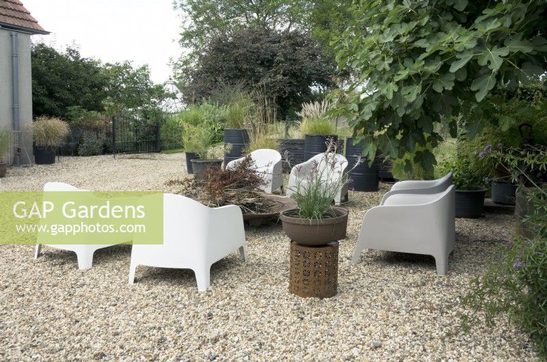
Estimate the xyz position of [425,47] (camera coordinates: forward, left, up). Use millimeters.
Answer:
(2654, -840, 738)

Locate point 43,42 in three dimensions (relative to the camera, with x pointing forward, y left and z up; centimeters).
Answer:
(1611, 771, 464)

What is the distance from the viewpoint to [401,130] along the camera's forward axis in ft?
10.9

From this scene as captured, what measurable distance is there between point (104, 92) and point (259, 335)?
1700 centimetres

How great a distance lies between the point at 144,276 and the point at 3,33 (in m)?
8.81

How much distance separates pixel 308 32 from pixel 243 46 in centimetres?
304

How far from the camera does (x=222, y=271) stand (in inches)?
135

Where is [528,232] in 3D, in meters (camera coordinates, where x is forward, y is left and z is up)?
(3.68, -1.96, -0.40)

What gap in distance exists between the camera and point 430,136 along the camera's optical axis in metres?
3.40

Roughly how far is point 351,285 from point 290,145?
5.49 m

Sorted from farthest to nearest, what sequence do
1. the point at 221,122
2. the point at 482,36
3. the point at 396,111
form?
the point at 221,122 → the point at 396,111 → the point at 482,36

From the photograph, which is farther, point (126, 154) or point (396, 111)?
point (126, 154)

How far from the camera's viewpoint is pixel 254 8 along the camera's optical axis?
23.3 metres

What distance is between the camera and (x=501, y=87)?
4.18 meters

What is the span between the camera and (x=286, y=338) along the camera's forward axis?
240 cm

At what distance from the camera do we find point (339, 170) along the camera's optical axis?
18.0 feet

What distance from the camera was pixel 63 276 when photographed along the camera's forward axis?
11.0ft

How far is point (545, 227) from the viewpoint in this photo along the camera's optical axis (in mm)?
2229

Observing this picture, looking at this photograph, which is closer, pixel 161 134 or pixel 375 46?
pixel 375 46

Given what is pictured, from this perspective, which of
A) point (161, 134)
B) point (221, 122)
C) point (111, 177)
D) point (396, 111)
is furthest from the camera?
point (161, 134)

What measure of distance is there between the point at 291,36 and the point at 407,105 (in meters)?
15.0

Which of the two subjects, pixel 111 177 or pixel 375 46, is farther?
pixel 111 177

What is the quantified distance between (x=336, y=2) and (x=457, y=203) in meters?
18.8
